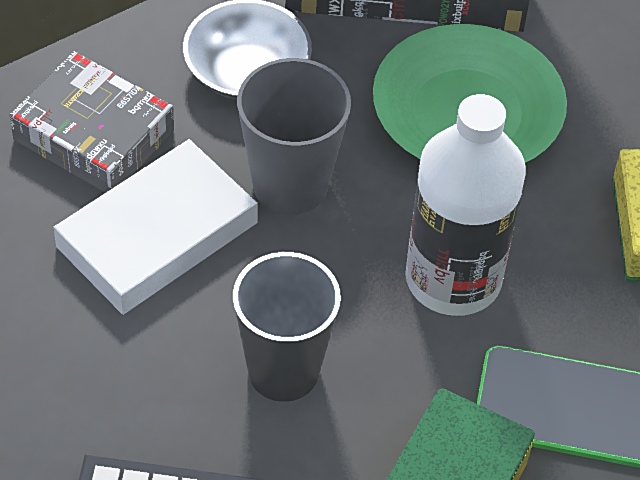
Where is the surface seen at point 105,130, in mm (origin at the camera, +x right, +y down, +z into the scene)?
(-156, -79, 1313)

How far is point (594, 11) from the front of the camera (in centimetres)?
144.3

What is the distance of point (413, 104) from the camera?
1.373m

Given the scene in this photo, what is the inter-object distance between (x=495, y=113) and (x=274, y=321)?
0.213 m

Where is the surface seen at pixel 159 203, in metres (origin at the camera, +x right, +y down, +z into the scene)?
(-0.114, -0.026, 1.283)

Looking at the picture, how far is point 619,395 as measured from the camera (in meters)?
1.225

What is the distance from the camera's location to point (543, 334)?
1.261m

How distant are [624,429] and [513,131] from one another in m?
0.265

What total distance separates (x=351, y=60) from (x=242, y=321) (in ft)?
1.071

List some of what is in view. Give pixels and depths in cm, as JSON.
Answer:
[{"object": "box", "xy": [155, 226], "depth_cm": 127.1}, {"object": "cup", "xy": [285, 310], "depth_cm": 121.9}]

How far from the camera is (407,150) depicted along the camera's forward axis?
1326 millimetres

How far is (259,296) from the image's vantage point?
1.199 m

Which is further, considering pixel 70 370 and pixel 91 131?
pixel 91 131

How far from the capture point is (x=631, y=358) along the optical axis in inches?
49.29

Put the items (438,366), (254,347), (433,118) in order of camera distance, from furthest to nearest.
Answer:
(433,118) → (438,366) → (254,347)

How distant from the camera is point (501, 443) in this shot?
1.162m

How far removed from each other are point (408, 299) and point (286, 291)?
10.9 cm
